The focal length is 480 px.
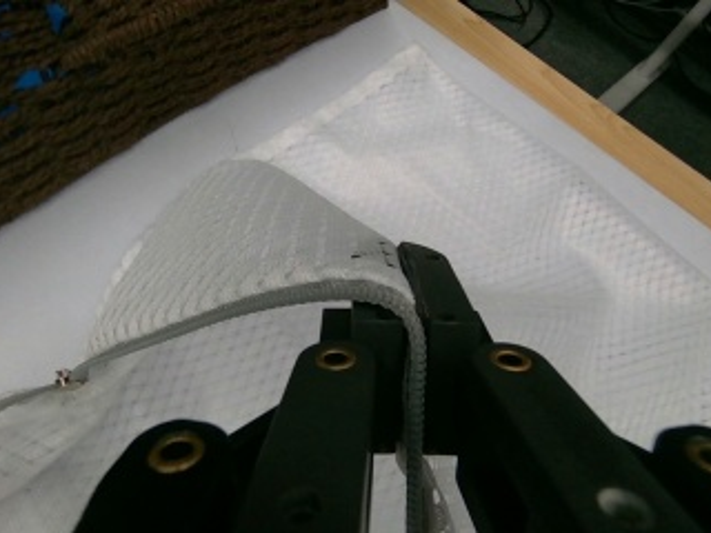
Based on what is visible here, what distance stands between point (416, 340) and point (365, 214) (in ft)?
0.595

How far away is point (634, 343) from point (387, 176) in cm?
15.7

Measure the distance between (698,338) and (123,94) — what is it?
314mm

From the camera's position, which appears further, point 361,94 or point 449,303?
point 361,94

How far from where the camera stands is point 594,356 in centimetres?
24.3

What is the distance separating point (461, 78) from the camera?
32.3cm

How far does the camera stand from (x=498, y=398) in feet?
0.215

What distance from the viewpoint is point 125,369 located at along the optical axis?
203mm

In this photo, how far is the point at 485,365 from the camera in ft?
0.238

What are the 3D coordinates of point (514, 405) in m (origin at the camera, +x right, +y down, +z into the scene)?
(0.021, 0.018, 0.064)

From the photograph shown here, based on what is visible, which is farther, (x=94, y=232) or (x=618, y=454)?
(x=94, y=232)

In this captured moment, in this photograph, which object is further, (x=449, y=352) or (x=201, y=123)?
(x=201, y=123)

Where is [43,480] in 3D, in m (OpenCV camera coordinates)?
(-0.119, 0.082, 0.182)

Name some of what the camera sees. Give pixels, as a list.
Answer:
- mesh bag (505, 209)

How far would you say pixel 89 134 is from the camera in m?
0.222

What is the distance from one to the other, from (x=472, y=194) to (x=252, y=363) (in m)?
0.154

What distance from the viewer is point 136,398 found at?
20.0cm

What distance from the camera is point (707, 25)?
165.0 centimetres
